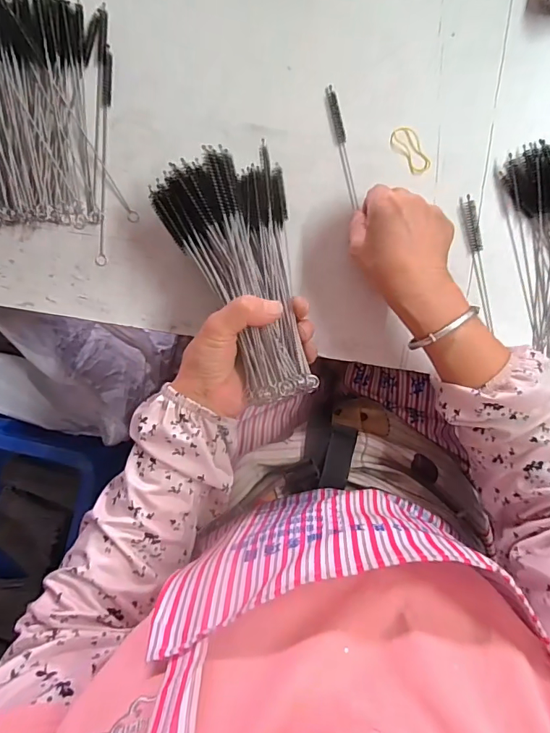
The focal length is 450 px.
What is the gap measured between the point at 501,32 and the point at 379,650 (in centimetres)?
51.7

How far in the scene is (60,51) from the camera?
395 millimetres

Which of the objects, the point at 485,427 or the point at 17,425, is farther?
the point at 17,425

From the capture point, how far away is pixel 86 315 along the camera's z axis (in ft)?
1.393

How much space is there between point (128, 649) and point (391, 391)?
0.330m

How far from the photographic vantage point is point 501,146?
403mm

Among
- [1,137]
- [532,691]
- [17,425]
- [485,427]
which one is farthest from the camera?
[17,425]

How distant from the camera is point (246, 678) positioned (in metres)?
0.208

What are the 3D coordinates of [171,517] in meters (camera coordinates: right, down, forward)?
(-0.076, 0.112, 0.346)

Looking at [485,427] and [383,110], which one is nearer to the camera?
[485,427]

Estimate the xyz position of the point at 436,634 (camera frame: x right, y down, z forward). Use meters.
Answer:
(0.081, 0.133, 0.225)

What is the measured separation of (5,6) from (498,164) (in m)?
0.458

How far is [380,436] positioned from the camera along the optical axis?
0.451m

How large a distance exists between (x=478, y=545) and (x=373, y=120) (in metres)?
0.422

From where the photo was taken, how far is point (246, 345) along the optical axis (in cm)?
34.7

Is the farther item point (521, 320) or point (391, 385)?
point (391, 385)

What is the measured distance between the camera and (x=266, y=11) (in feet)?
1.327

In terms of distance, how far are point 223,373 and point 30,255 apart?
0.227m

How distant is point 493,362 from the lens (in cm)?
32.4

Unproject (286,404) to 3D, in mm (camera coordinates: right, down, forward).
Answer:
(13, 40, 484)

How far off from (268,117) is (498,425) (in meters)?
0.337

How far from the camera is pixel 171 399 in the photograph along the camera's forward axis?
343 millimetres

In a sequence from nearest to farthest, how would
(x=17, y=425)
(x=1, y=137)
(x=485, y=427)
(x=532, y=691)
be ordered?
(x=532, y=691), (x=485, y=427), (x=1, y=137), (x=17, y=425)
